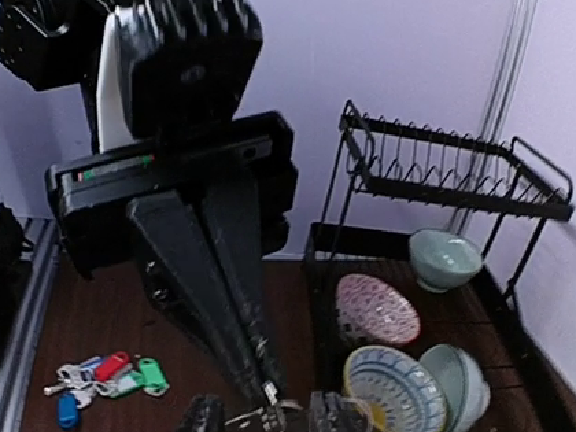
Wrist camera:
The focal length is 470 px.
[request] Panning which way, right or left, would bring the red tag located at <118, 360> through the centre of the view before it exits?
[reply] Left.
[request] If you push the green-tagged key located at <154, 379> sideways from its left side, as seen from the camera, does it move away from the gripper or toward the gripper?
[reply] Toward the gripper.
